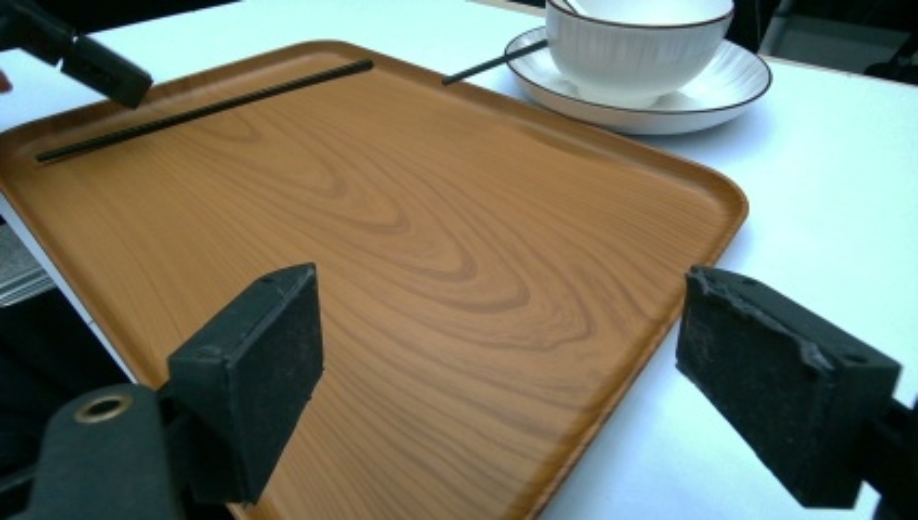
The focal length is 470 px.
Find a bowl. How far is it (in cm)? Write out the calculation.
Location: (633, 48)
Opposite edges: (551, 54), (715, 54)
Size in the image = 715 - 551 = 164 px
True size ~ 9.8 cm
Depth = focal length * true size / size in the image = 470 * 9.8 / 164 = 28.1 cm
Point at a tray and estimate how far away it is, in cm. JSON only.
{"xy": [501, 232], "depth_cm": 23.2}
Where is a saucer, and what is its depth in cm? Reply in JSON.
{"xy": [730, 83], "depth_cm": 33.3}
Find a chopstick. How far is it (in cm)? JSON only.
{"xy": [362, 66], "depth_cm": 38.2}
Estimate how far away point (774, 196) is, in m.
0.262
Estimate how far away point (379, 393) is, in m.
0.166
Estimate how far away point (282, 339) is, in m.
0.079
